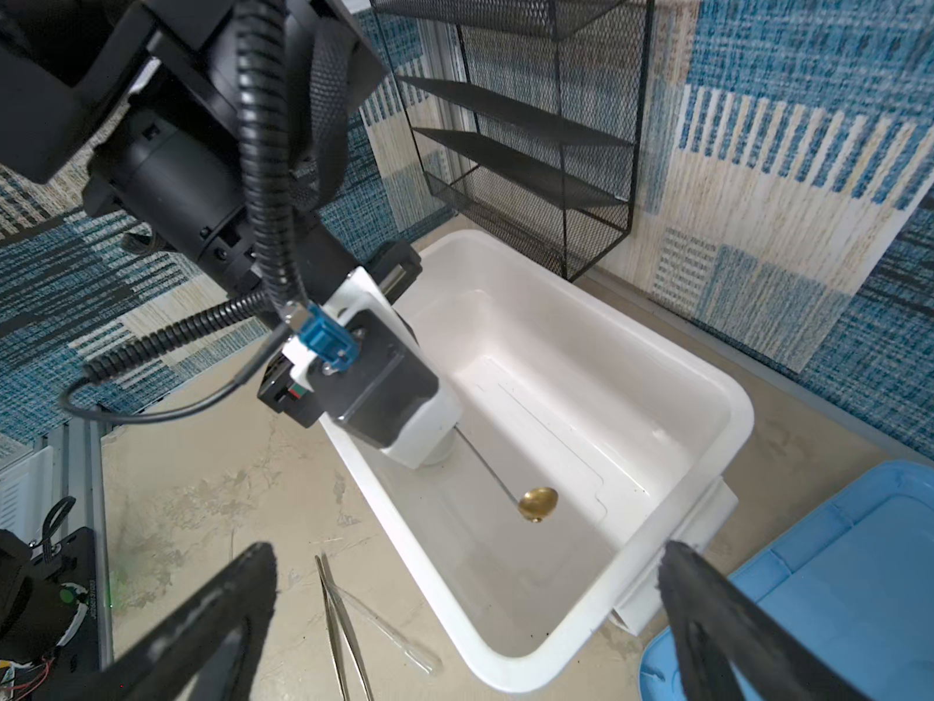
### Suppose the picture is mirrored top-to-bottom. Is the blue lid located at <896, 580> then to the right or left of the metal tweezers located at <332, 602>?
Right

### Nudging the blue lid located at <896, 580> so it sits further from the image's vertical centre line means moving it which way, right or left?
Right

